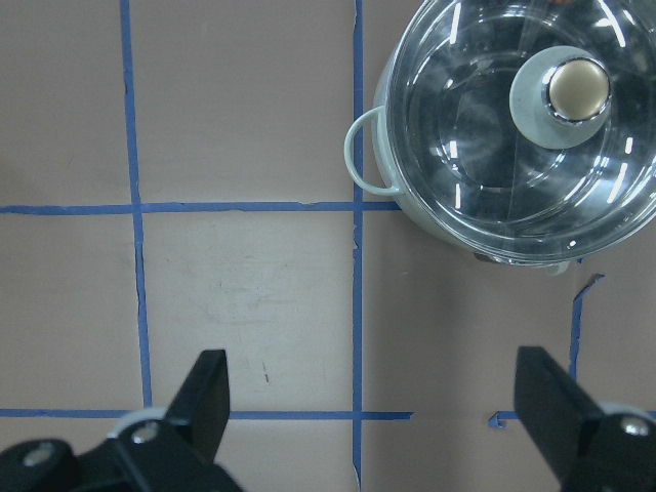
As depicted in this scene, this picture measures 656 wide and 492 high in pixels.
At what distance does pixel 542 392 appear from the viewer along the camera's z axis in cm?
12.5

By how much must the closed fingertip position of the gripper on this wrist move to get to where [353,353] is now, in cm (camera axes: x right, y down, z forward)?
(0.7, 8.2, 37.3)

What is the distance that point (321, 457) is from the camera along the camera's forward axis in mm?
548

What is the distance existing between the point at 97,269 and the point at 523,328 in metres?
0.470

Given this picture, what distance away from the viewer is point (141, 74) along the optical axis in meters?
0.497

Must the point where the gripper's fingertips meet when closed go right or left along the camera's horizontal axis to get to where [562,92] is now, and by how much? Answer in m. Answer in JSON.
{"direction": "right", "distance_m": 0.132}

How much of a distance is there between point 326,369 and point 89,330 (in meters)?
0.269

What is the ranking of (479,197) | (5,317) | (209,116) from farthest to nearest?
(5,317)
(209,116)
(479,197)

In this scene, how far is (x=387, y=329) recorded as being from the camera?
527 mm

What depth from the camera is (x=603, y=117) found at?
31.6 cm

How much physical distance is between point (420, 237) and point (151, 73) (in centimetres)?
33.0

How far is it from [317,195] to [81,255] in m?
0.267

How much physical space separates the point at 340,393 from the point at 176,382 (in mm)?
186

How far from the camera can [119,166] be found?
0.510m

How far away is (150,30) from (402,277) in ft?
1.206

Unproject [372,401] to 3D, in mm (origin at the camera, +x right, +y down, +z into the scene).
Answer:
(41, 177, 538)

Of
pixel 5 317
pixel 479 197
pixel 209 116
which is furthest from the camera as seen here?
pixel 5 317

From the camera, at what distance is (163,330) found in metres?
0.534

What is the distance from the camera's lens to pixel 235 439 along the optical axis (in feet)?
1.800

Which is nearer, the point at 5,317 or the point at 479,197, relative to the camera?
the point at 479,197

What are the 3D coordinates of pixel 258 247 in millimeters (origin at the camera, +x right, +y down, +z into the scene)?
(-84, 4, 519)

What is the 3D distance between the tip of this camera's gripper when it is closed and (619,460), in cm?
8.2

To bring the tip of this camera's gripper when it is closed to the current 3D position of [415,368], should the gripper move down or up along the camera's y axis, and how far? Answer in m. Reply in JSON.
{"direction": "down", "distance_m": 0.100}

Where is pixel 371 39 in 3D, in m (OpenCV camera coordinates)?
(0.036, -0.209, 0.489)

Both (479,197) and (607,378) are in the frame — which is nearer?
(479,197)

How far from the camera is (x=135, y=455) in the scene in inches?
3.60

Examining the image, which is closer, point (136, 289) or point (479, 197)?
point (479, 197)
